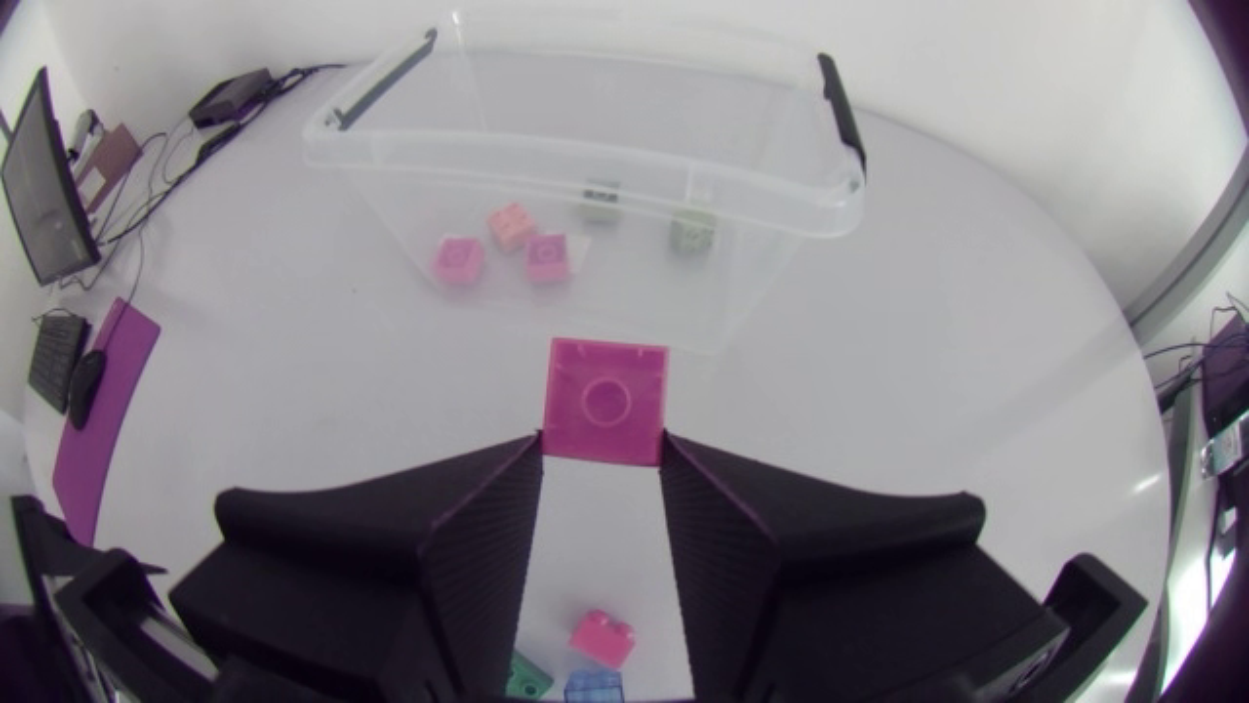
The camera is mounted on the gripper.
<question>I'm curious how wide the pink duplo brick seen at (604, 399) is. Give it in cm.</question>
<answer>About 2.9 centimeters across.</answer>
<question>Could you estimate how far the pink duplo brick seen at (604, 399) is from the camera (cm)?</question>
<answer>It's 11.0 centimeters away.</answer>
